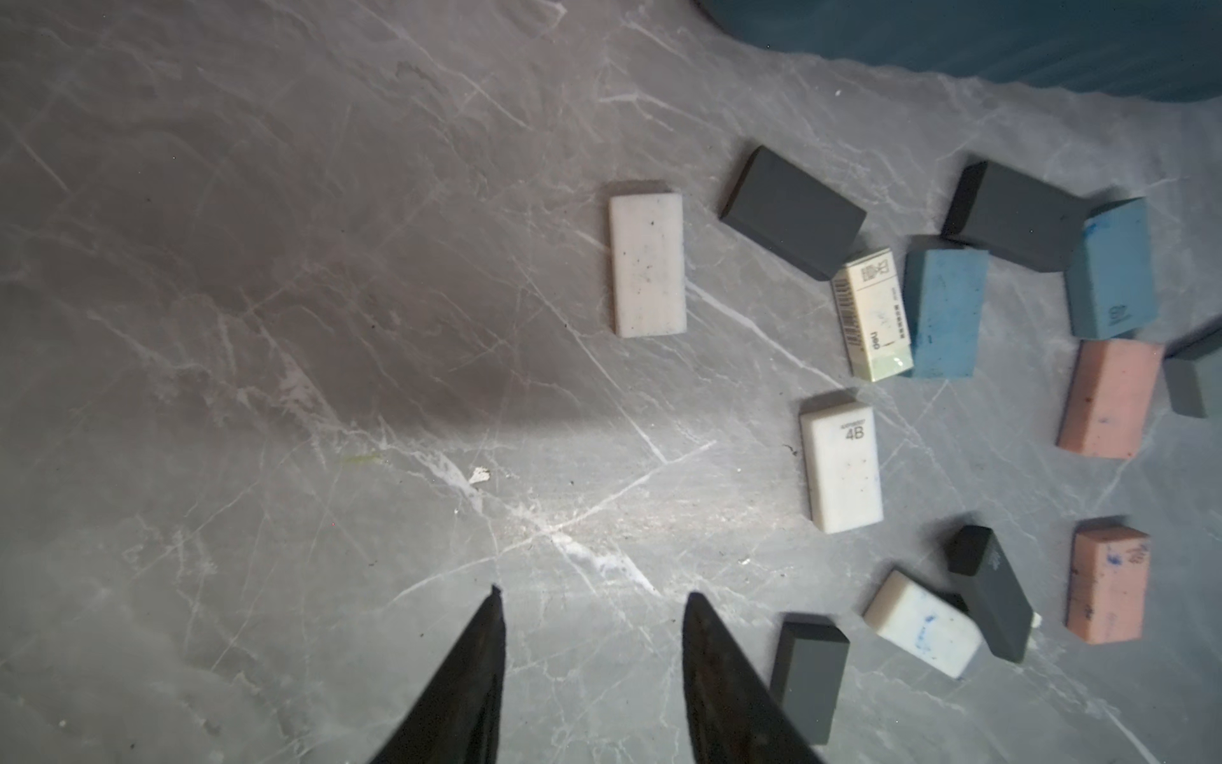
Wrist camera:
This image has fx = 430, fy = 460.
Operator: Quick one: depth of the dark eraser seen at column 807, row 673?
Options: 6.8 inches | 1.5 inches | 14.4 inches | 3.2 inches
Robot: 6.8 inches
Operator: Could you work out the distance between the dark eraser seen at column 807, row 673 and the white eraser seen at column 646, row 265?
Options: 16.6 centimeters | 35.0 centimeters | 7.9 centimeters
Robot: 16.6 centimeters
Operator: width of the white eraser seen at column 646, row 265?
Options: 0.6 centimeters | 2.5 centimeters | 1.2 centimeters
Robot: 2.5 centimeters
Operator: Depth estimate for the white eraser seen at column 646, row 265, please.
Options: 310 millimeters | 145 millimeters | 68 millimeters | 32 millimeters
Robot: 145 millimeters
